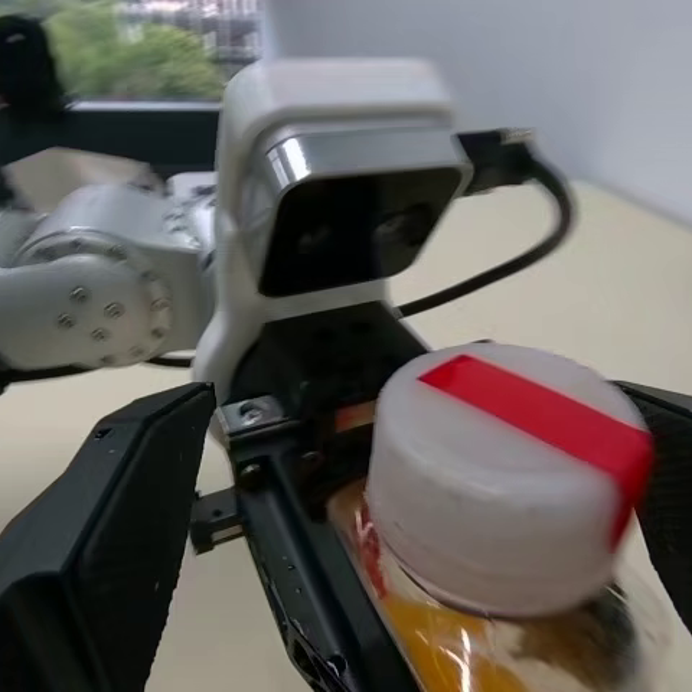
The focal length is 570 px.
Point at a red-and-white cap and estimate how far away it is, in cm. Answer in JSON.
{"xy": [512, 457], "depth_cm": 7.4}
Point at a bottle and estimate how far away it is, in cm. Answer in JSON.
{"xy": [483, 525], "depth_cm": 7.2}
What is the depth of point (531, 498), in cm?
7.0
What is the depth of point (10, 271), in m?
0.186
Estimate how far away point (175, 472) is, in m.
0.081
